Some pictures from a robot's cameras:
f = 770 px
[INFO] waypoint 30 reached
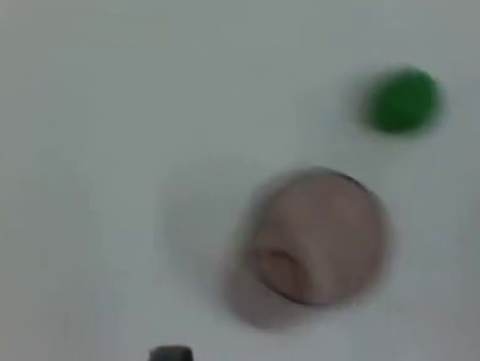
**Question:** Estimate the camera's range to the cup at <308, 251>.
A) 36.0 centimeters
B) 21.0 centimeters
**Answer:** A

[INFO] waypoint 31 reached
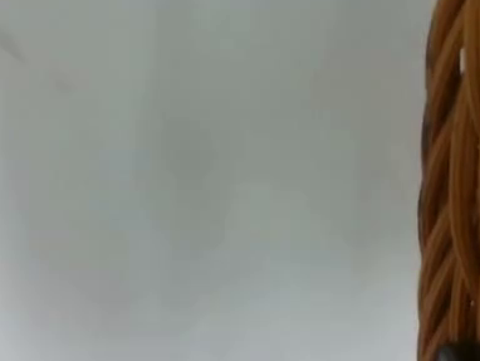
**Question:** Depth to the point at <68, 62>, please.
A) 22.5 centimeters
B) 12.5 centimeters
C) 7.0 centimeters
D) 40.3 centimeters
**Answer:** A

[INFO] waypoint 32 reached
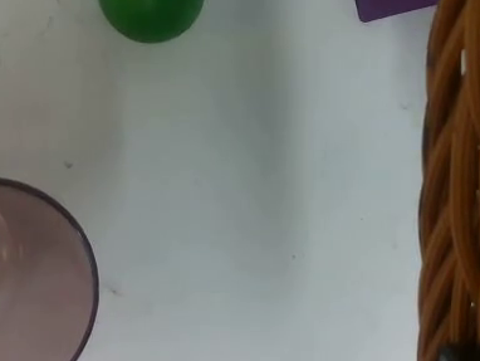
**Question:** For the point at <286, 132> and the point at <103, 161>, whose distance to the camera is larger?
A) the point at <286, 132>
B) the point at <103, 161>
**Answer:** A

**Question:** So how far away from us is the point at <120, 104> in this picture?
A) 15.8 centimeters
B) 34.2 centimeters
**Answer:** B

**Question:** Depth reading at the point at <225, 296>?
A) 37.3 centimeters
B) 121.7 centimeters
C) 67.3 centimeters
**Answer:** A

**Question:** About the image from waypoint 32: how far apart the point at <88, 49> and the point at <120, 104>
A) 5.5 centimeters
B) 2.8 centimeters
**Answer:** B

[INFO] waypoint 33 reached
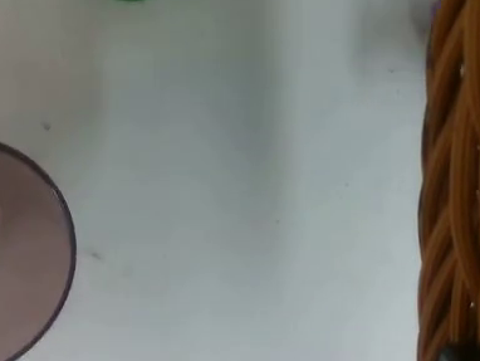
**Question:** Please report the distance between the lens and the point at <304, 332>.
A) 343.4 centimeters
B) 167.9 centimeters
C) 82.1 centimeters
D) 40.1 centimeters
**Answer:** D

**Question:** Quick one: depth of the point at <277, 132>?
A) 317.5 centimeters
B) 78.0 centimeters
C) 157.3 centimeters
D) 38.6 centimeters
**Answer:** D

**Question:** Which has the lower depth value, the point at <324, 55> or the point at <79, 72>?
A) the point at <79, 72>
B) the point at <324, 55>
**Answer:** A

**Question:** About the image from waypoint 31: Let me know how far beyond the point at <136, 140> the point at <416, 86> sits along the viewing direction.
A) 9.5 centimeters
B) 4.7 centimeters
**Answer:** B

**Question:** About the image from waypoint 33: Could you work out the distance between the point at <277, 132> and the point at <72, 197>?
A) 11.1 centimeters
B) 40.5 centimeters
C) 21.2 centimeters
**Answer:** A

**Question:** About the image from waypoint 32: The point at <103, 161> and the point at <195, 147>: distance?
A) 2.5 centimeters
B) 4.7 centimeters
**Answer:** B

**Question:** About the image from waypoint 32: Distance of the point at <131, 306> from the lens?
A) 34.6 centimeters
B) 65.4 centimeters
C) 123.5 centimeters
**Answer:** A

